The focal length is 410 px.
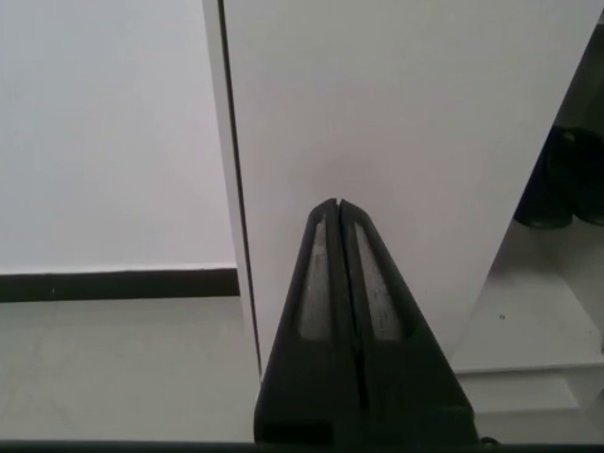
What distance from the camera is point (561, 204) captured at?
0.421 meters

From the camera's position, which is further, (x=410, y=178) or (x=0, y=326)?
(x=0, y=326)

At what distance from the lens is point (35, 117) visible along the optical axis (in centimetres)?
52.8

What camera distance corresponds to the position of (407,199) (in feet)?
1.021

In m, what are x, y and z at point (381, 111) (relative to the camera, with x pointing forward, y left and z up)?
(0.263, -0.051, 0.073)

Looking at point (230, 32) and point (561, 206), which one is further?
point (561, 206)

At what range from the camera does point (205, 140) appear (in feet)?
1.835

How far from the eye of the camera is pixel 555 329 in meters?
0.542

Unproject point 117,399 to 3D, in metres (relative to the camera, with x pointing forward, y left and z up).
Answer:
(0.598, 0.270, -0.253)

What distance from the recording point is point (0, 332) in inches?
26.78

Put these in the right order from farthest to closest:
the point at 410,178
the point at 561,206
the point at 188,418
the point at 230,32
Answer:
the point at 188,418, the point at 561,206, the point at 410,178, the point at 230,32

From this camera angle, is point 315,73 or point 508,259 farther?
point 508,259

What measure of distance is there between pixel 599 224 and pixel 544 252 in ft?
0.874

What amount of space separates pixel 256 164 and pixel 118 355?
1.702 ft

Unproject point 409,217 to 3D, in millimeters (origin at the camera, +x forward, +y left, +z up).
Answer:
(323, -84, 7)

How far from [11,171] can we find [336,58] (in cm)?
54.3

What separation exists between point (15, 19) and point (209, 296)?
1.546 feet

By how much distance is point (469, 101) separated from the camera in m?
0.265

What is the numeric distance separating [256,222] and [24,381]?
1.805 ft

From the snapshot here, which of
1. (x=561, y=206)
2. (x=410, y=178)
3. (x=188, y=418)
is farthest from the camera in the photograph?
(x=188, y=418)

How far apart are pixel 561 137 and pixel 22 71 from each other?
65.1 cm

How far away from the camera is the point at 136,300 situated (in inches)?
28.69

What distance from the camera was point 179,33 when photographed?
475 millimetres
